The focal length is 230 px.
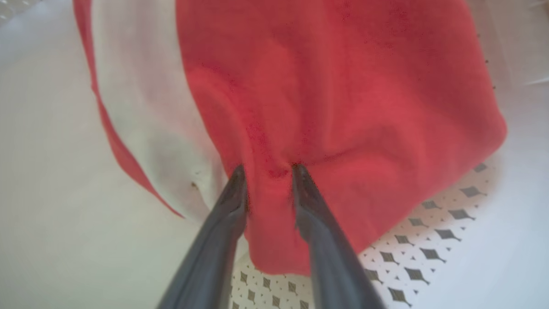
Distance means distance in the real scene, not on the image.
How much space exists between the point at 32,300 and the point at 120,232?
5.6cm

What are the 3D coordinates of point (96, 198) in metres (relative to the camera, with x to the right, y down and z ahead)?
(-0.095, 0.024, 0.119)

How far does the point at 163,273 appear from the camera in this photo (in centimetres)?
13.7

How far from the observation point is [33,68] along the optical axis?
0.319 ft

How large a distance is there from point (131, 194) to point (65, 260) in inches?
1.89

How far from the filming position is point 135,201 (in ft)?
0.411

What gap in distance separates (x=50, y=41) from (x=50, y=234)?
96 mm

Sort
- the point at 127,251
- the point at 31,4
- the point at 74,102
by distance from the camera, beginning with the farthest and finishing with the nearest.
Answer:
the point at 127,251 → the point at 74,102 → the point at 31,4

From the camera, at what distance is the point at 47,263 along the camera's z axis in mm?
114

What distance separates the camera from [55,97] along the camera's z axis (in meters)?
0.105

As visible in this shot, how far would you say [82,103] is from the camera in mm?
110

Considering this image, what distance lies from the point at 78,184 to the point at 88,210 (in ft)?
0.050

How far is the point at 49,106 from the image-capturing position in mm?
104

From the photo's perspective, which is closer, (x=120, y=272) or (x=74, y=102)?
(x=74, y=102)

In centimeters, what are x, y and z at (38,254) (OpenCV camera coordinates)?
(-12.2, 5.2, 11.2)

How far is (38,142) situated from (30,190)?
0.024 m

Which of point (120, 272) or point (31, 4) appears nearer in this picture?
point (31, 4)

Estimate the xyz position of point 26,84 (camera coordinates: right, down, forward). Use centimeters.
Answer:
(-11.6, -3.3, 9.8)

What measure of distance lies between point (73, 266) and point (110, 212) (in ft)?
0.114

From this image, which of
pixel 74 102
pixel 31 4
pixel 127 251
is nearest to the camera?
pixel 31 4

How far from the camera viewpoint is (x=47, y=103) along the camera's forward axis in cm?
10.4

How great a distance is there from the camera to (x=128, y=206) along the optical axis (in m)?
0.125

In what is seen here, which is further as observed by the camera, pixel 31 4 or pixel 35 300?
pixel 35 300
